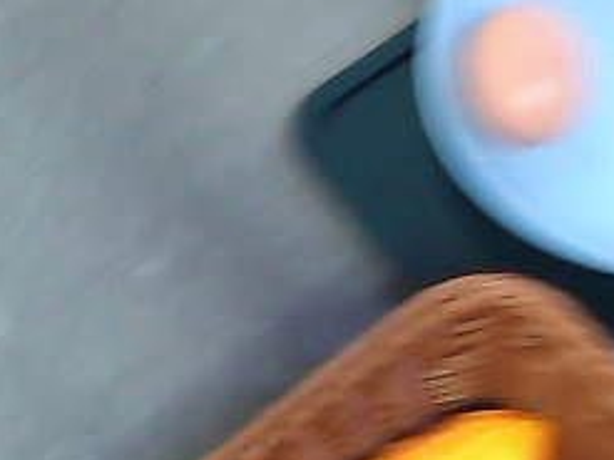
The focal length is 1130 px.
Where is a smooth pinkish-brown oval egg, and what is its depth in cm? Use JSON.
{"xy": [520, 63], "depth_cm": 42.3}
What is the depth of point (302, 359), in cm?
45.1
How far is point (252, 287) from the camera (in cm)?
46.6
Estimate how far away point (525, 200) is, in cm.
43.3
